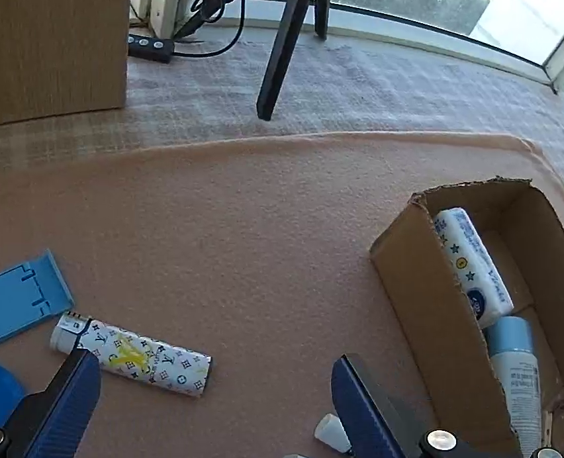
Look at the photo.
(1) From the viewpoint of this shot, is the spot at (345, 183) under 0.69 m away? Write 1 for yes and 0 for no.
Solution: 1
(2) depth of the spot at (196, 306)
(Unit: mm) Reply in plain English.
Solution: The depth of the spot at (196, 306) is 221 mm.
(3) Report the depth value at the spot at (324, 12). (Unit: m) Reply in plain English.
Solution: Measured from the camera, the spot at (324, 12) is 0.403 m away.
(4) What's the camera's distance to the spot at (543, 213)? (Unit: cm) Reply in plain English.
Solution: The spot at (543, 213) sits 30.6 cm from the camera.
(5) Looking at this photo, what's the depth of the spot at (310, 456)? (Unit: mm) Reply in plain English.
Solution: The spot at (310, 456) is at a depth of 195 mm.
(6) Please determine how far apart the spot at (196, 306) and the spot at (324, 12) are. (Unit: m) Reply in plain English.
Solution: distance from the spot at (196, 306) to the spot at (324, 12) is roughly 0.349 m
